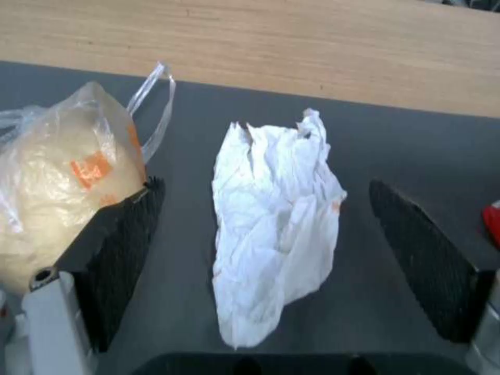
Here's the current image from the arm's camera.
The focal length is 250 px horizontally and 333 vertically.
How far should the jaws open to grab the crumpled white tissue in cm?

approx. 7.6 centimetres

Depth of the crumpled white tissue from the viewer in cm?

approx. 15.2 centimetres

Measure how far the bun and the crumpled white tissue are from each other. Give it in cm.

approx. 10.8 centimetres

